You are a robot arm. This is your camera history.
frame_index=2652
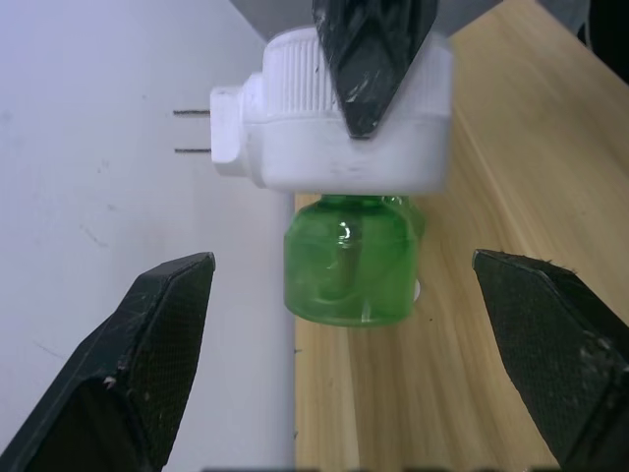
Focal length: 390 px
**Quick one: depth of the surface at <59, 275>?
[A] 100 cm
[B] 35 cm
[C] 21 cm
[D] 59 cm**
C

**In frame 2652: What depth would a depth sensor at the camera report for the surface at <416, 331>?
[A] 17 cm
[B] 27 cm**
B

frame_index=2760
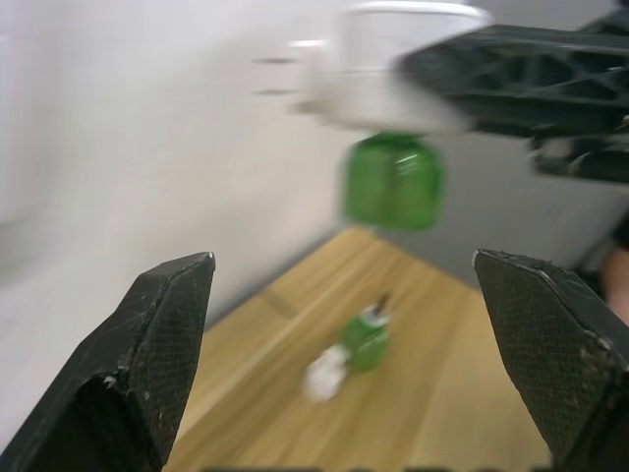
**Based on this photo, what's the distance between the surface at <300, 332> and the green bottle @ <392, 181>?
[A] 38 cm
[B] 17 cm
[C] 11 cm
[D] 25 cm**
D

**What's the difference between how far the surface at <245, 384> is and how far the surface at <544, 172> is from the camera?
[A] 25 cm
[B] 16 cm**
B

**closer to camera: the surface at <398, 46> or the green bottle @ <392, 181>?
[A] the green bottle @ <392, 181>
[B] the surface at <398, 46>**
B

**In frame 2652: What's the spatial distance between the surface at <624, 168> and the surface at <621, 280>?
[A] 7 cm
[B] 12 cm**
A

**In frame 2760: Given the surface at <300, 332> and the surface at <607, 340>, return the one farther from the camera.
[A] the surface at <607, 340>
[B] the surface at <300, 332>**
B

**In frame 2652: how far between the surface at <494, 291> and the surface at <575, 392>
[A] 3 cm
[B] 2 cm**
A

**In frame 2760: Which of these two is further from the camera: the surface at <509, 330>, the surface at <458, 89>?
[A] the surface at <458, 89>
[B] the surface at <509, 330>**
A

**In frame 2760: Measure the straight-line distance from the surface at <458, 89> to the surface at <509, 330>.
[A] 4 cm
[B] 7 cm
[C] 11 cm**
B

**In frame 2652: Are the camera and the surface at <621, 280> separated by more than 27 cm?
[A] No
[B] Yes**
A

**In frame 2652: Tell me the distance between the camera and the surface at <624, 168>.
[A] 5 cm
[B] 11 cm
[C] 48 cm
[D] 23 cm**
D

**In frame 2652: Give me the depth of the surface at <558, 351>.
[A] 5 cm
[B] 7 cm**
B

